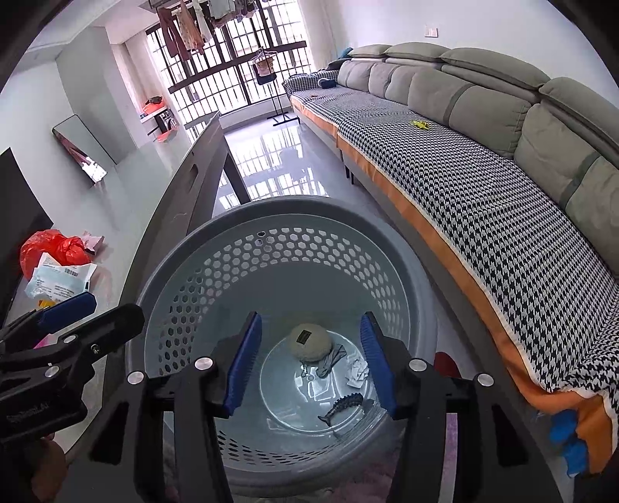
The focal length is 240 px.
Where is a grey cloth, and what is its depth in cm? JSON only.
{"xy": [338, 351], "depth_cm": 37.8}
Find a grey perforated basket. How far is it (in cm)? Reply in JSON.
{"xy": [293, 259], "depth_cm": 29.0}
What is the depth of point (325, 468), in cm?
9.1
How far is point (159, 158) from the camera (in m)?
0.49
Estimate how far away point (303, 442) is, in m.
0.29
